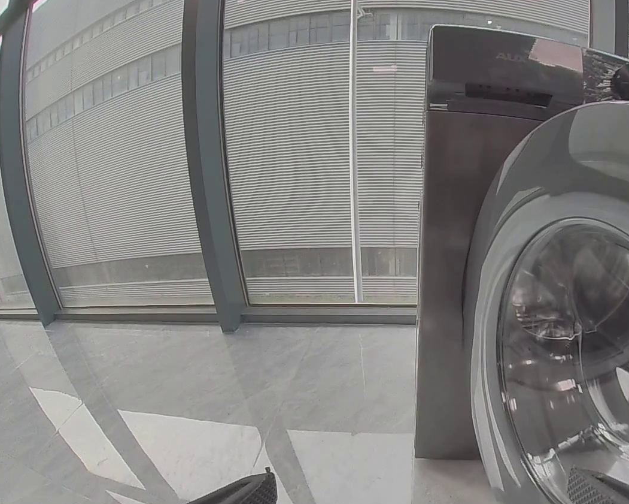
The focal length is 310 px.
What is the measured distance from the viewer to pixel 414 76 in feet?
3.384

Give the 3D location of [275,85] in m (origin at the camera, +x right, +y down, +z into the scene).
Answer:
(-0.175, -0.631, 1.192)

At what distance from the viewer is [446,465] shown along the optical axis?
56.0 centimetres

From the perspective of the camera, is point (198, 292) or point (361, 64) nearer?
point (361, 64)

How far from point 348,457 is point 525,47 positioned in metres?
0.871

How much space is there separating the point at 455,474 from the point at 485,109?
72.3 centimetres

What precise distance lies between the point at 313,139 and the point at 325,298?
0.654 metres

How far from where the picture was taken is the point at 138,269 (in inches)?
62.82

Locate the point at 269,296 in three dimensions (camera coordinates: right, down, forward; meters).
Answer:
(-0.208, 0.196, 1.457)

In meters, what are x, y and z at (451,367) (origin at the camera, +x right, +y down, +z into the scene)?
(0.238, 0.204, 0.490)

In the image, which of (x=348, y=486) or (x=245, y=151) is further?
(x=245, y=151)

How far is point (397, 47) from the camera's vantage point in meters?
1.023

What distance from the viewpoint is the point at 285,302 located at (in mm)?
1444

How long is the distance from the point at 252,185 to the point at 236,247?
10.92 inches

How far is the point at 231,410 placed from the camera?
2.921ft

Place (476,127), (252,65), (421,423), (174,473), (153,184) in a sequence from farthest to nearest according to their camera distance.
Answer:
(153,184), (252,65), (174,473), (421,423), (476,127)

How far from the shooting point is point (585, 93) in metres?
0.305

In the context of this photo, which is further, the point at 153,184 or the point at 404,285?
the point at 153,184

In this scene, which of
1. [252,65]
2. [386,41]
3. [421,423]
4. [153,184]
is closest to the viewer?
[421,423]

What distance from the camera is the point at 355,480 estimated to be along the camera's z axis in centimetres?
58.3

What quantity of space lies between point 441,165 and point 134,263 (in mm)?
1618

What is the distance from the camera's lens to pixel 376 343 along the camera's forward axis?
1132mm

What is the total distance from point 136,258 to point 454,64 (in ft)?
5.393
